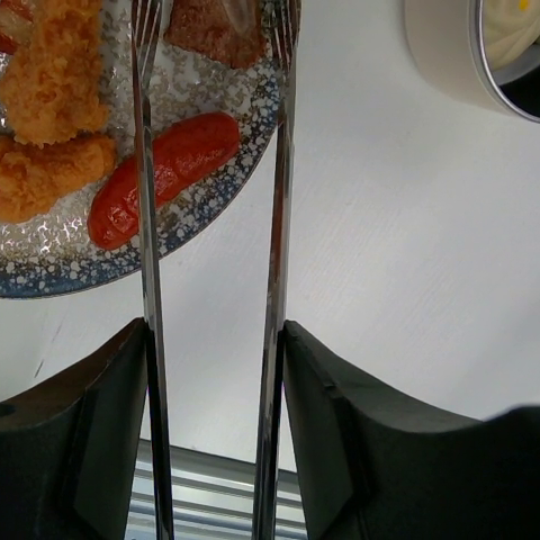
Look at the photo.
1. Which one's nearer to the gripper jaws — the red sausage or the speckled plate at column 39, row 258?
The red sausage
